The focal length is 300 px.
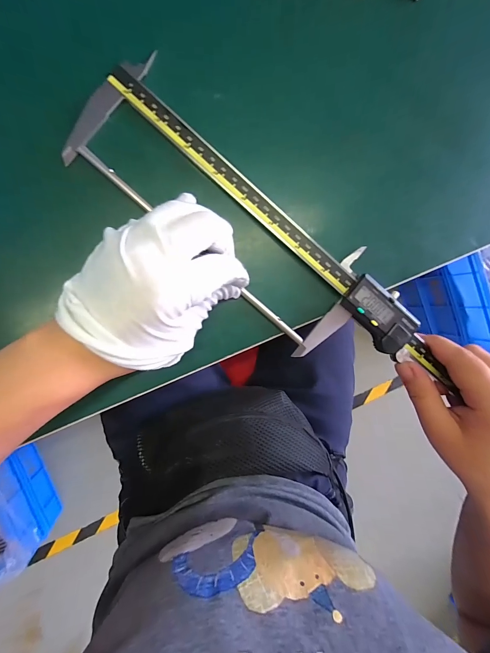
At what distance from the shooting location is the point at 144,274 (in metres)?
0.150

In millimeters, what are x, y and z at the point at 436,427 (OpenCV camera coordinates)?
(139, 73, 216)

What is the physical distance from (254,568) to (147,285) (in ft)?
0.620

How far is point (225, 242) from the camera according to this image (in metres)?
0.192

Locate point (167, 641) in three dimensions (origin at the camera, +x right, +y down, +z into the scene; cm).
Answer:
(-4.0, 16.1, 15.2)

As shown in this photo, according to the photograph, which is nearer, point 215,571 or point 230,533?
point 215,571

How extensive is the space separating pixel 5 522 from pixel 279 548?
2.530 ft

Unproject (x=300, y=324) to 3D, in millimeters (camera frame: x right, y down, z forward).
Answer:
(43, -1, 229)

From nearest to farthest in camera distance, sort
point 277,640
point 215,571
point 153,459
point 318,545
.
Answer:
point 277,640, point 215,571, point 318,545, point 153,459

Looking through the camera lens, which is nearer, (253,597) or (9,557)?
(253,597)

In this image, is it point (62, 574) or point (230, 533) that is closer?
point (230, 533)

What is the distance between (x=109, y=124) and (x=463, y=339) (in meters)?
0.953

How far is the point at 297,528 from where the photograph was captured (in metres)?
0.276

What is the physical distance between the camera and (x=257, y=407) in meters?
0.345

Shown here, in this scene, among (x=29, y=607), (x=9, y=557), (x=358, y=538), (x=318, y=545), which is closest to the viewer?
(x=318, y=545)

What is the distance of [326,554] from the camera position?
21.4 centimetres

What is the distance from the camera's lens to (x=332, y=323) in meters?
0.224

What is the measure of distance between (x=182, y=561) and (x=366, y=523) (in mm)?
345

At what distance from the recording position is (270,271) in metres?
0.226

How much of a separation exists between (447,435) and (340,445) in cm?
28.7

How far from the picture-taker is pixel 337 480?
37.7cm

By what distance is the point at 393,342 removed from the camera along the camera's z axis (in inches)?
8.66
